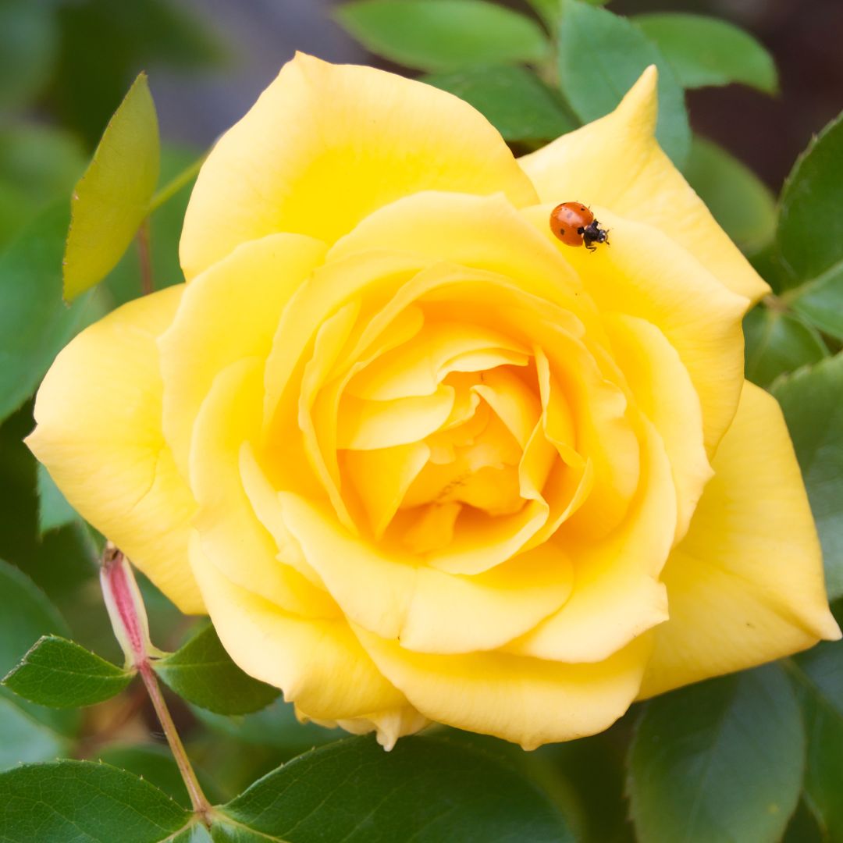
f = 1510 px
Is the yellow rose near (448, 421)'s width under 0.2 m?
Yes
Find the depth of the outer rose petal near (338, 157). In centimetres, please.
17.7 cm
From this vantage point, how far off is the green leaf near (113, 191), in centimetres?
19.8 cm
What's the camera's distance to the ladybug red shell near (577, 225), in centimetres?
17.7 cm
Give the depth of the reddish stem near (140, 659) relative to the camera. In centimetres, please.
20.2 cm
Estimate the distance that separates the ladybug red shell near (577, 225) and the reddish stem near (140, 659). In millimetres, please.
82 mm
